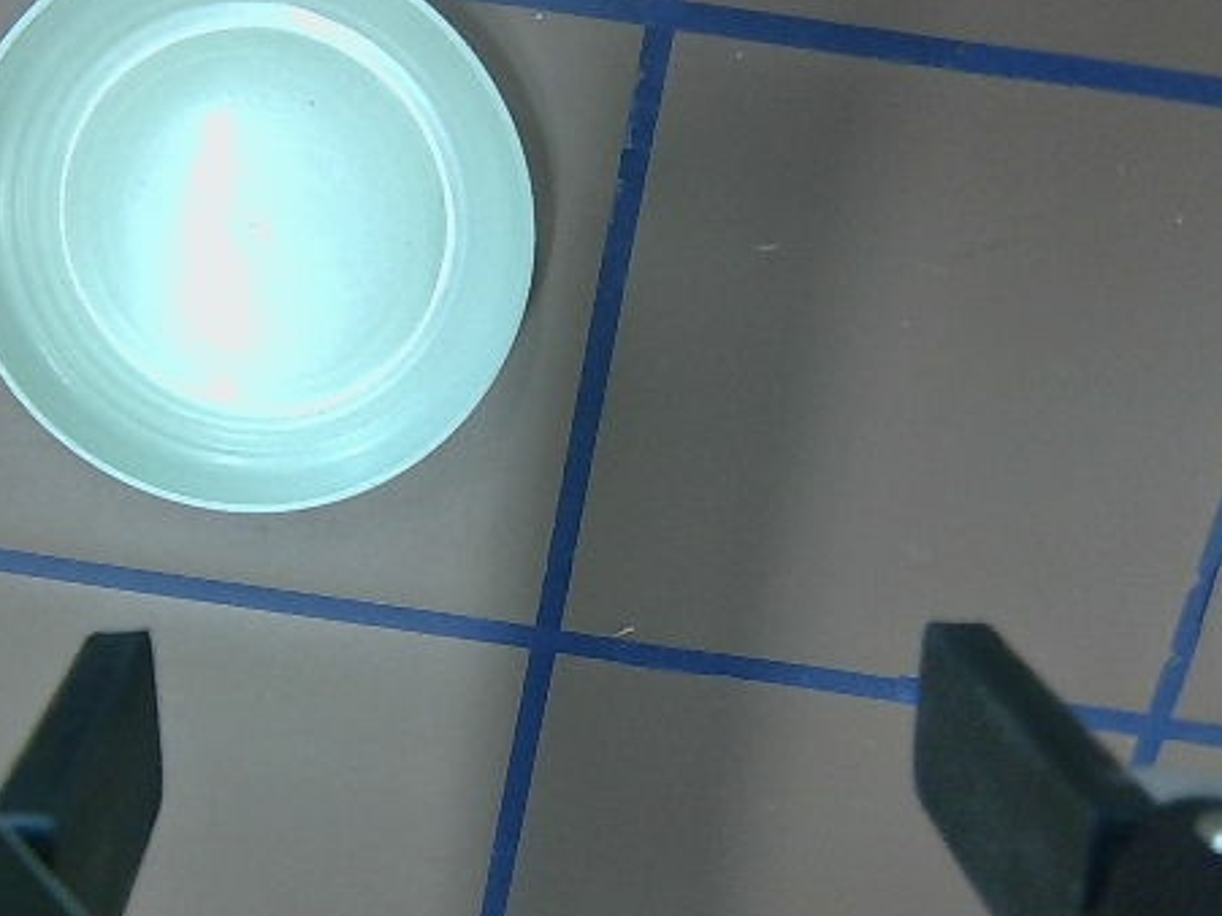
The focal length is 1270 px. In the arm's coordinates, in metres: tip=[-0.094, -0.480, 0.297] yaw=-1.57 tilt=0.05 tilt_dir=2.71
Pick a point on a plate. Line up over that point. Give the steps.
Plate: pixel (239, 193)
Where the gripper would land: (515, 252)
Error right in the image ≈ -0.095 m
Error up in the image ≈ 0.019 m
Image right, in the arm's axes = (cos(yaw), sin(yaw)) = (cos(-1.57), sin(-1.57)) = (0.001, -1.000)
Image up, in the arm's axes = (-sin(yaw), cos(yaw)) = (1.000, 0.001)
Move = error right × image right + error up × image up = -0.095 × (0.001, -1.000) + 0.019 × (1.000, 0.001) = (0.019, 0.095) m
Goal = tip + move = (-0.094, -0.480) + (0.019, 0.095) = (-0.075, -0.385) m
Length of the move = √(0.019² + 0.095²) = 0.097 m
Lined up to begin with (within 0.02 m)? 0.097 ≥ 0.02, so no
